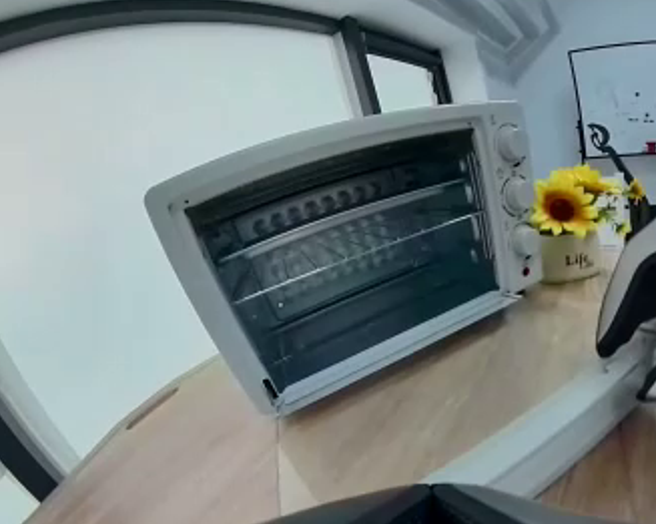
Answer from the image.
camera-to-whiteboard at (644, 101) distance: 56.2 inches
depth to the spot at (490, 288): 15.1 inches
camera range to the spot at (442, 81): 79.9 inches
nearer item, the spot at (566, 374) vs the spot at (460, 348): the spot at (566, 374)
